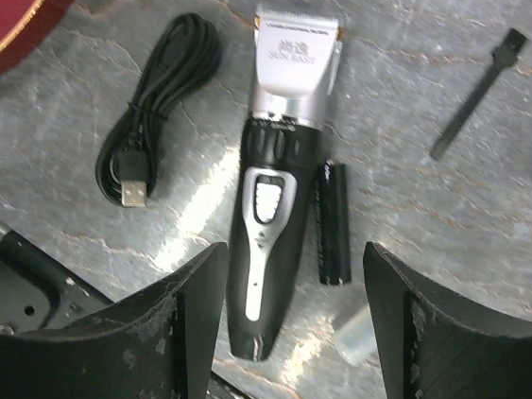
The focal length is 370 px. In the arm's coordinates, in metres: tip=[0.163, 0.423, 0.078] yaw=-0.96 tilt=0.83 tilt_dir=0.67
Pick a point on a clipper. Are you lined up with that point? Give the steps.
Clipper: at (299, 46)
Going straight down, the gripper lands at: (301, 241)
Gap right in the image: about 0.000 m
Gap up in the image: about 0.093 m
Image right, in the arm's axes = (cos(yaw), sin(yaw)) = (cos(-0.96), sin(-0.96)) = (0.574, -0.819)
Image up, in the arm's axes = (-sin(yaw), cos(yaw)) = (0.819, 0.574)
Move = gap right * image right + gap up * image up = 0.000 * (0.574, -0.819) + 0.093 * (0.819, 0.574) = (0.076, 0.053) m
New position = tip + move = (0.163, 0.423) + (0.076, 0.053) = (0.239, 0.476) m
Distance to move = sqrt(0.076^2 + 0.053^2) = 0.093 m
Lined up (within 0.02 m)? 0.093 >= 0.02, so no
